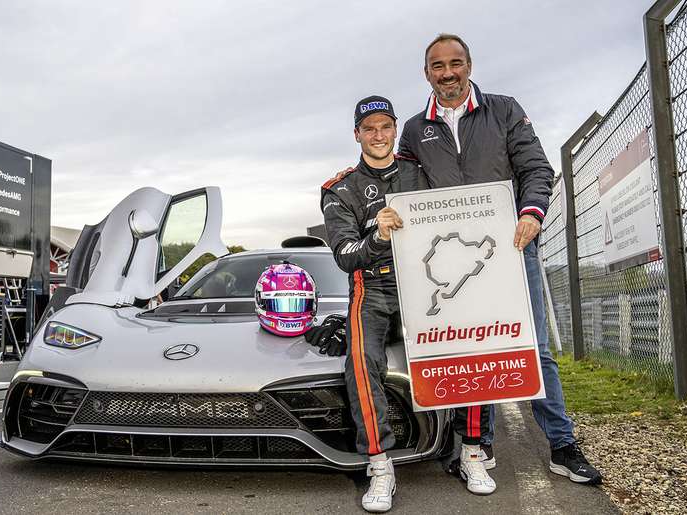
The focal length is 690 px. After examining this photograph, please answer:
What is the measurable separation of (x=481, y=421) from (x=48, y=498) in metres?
1.86

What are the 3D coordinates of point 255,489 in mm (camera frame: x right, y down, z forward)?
(-373, 984, 2930)

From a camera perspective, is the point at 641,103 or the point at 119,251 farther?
the point at 641,103

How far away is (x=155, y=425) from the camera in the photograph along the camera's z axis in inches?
113

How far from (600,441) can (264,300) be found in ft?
6.25

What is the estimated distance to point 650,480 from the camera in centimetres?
285

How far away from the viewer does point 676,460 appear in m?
3.12

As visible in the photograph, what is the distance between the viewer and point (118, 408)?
292 centimetres

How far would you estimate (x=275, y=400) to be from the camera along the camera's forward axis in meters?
2.82

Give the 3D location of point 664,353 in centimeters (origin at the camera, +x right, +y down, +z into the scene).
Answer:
(233, 70, 502)

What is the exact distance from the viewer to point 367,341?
2.88 metres

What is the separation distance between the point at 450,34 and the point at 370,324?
4.64 ft

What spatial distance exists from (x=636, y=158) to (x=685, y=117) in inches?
34.0

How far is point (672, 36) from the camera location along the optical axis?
15.0ft

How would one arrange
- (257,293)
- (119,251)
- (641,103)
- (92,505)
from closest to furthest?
1. (92,505)
2. (257,293)
3. (119,251)
4. (641,103)

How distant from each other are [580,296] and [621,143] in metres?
2.39

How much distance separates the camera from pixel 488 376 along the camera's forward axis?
9.50ft

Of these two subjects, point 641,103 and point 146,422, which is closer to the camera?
point 146,422

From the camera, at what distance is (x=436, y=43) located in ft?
10.6

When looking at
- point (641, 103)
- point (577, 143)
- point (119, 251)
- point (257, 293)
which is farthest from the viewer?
point (577, 143)

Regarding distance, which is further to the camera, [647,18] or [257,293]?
[647,18]

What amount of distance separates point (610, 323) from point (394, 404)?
440cm

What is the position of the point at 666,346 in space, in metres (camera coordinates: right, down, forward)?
(2.32, 0.64, 4.98)
